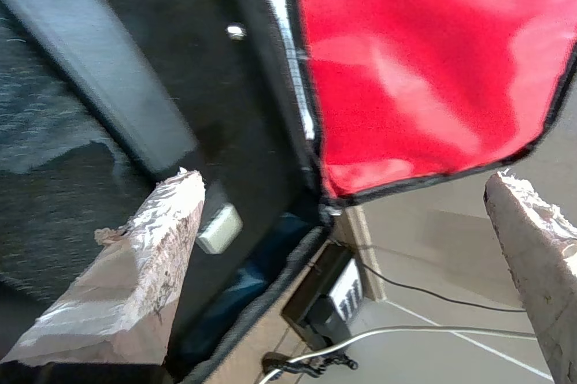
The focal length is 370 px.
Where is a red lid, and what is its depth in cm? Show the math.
Pixel: (424, 86)
Endpoints: (317, 102), (561, 102)
Size in pixels = 561 - 317 = 244 px
Real size ≈ 17.5 cm
Depth = focal length · real size / size in pixels = 370 · 17.5 / 244 = 26.5 cm
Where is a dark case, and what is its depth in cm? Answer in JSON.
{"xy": [13, 115], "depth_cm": 13.8}
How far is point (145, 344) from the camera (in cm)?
7.9
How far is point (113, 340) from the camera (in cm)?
6.6
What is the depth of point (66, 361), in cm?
6.2
